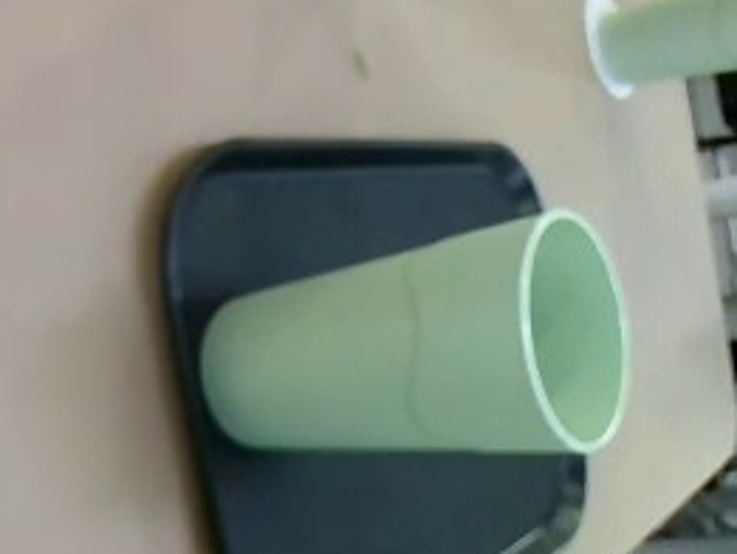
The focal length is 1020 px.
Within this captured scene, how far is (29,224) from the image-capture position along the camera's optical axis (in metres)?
0.37

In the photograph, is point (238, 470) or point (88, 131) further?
point (238, 470)

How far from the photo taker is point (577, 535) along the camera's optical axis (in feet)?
2.21

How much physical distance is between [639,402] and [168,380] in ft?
1.60

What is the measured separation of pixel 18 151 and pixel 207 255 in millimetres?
101

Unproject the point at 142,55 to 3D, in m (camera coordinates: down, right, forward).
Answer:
(-0.094, -0.097, 0.424)

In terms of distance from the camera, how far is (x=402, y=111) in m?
0.58

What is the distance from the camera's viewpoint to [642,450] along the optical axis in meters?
0.79

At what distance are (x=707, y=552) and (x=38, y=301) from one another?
2252 mm

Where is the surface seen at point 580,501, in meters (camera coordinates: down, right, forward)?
(0.150, 0.140, 0.662)

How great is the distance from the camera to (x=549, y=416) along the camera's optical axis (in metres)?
0.33

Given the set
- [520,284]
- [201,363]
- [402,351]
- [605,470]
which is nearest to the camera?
[520,284]

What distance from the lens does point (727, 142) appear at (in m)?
3.09

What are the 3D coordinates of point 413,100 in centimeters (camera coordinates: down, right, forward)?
(-10.3, 2.5, 59.3)

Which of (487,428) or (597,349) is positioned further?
(597,349)

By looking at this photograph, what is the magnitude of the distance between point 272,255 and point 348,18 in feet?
0.51

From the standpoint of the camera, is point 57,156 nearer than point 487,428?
No

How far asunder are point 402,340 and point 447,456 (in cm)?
22.7

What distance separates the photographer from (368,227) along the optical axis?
1.758 feet

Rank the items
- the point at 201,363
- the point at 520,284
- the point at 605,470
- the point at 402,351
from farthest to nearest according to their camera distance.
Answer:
1. the point at 605,470
2. the point at 201,363
3. the point at 402,351
4. the point at 520,284

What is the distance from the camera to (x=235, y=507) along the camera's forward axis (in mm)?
427

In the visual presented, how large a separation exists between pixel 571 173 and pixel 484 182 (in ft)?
0.47

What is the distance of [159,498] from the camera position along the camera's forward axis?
0.40m
